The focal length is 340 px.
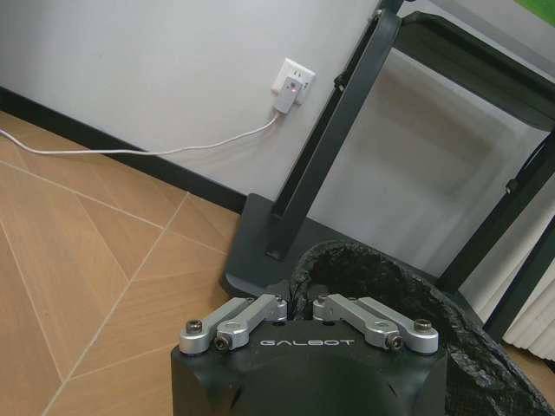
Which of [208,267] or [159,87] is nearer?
[208,267]

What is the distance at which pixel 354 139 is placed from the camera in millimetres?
923

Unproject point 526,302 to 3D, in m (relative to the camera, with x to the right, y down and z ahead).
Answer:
(0.693, 0.246, 0.946)

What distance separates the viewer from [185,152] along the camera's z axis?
0.93 meters

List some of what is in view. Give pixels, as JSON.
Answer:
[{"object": "white cable", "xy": [130, 152]}]

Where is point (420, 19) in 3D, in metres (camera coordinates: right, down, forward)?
(0.232, -0.320, 0.554)

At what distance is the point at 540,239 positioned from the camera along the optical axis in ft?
2.37

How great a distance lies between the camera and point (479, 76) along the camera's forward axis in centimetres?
66.7

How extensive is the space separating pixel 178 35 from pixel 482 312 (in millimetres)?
1081

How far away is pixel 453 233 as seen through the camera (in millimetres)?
1038

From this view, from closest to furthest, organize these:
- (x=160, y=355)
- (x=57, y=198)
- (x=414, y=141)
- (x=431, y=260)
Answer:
(x=160, y=355) → (x=57, y=198) → (x=414, y=141) → (x=431, y=260)

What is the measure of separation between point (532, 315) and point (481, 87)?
26.76 inches

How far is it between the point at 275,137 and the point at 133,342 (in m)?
0.62

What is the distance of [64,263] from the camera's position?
0.55 metres

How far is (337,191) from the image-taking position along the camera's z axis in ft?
3.23

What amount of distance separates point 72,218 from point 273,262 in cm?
39.2

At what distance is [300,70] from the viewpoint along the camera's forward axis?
2.775ft

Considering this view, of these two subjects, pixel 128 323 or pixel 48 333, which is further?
pixel 128 323
